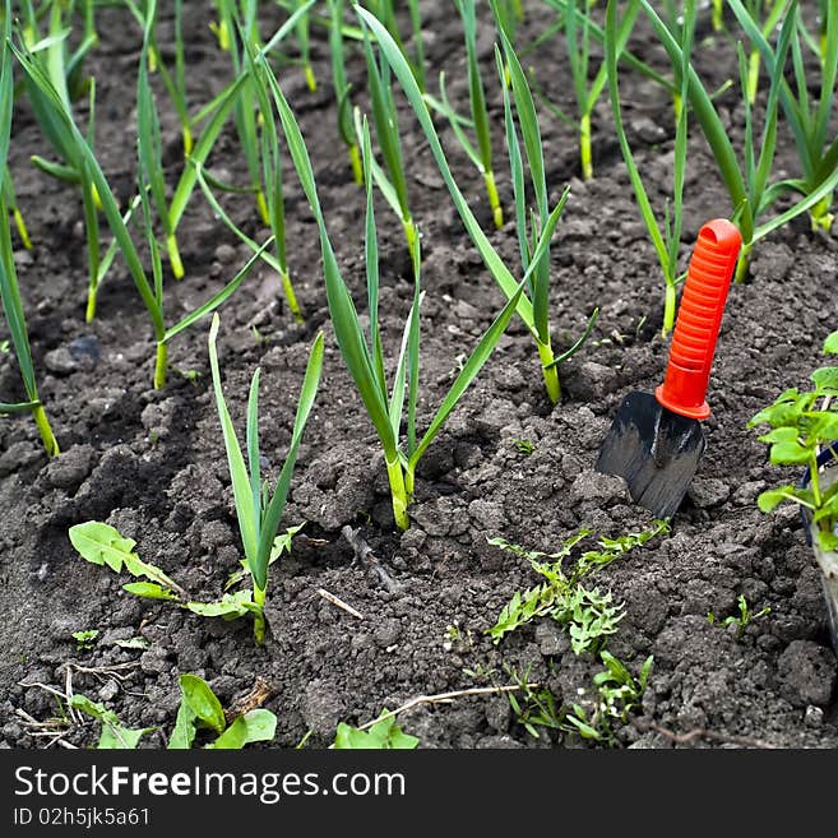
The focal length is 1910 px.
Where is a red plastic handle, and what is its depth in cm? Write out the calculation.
Pixel: (700, 320)
Edges: (680, 415), (723, 218)
Size in pixels = √((723 - 680)² + (415 - 218)²) = 202 px
Physical size ≈ 12.7 cm
Depth = focal length × physical size / size in pixels = 1910 × 12.7 / 202 = 120.1 cm
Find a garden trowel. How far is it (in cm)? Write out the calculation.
Pixel: (679, 399)
Edges: (640, 504), (727, 221)
Size in pixels = √((727 - 640)² + (504 - 221)²) = 296 px
Physical size ≈ 19.5 cm
Depth = focal length × physical size / size in pixels = 1910 × 19.5 / 296 = 125.8 cm
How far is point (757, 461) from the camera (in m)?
1.296
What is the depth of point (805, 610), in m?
1.186
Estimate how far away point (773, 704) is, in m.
1.141
